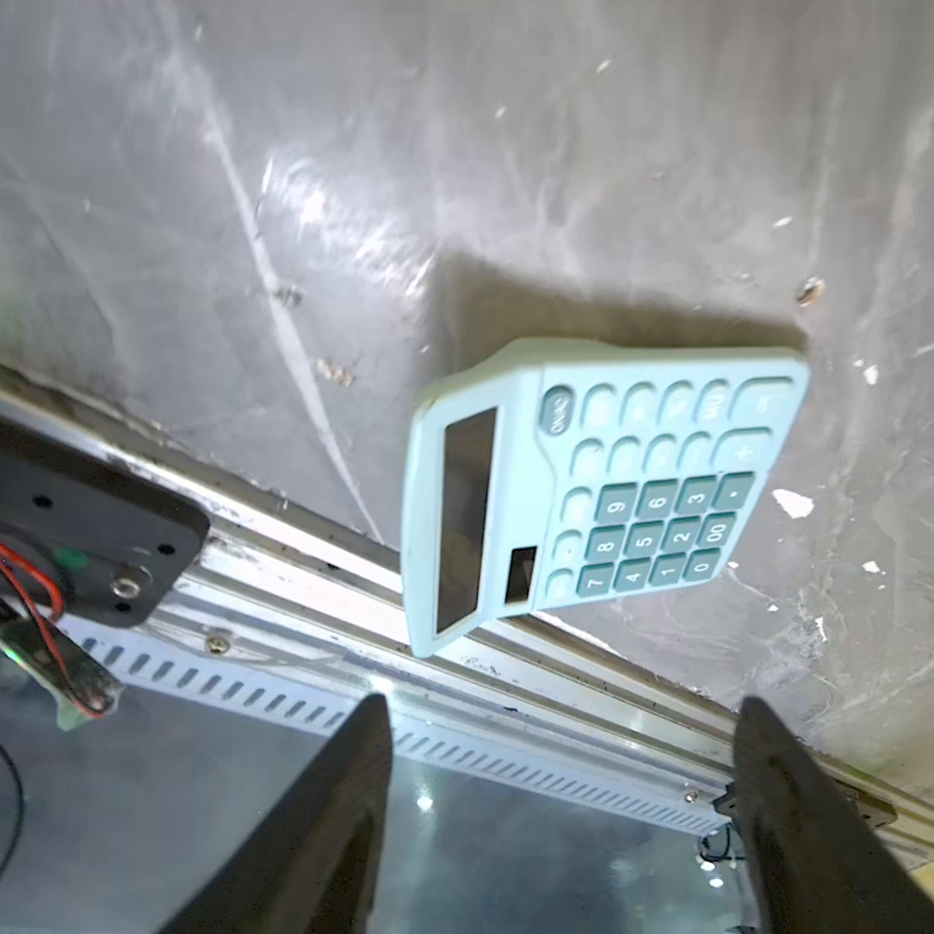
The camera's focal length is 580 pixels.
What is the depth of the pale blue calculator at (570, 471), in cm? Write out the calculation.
True size ≈ 14.7 cm
Opposite edges: (403, 516), (797, 411)
Apparent size = sqrt((797 - 403)^2 + (516 - 411)^2) = 408 px
Distance = focal length * true size / apparent size = 580 * 14.7 / 408 = 20.9 cm
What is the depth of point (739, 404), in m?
0.204
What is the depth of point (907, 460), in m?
0.260
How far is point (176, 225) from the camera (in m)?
0.165
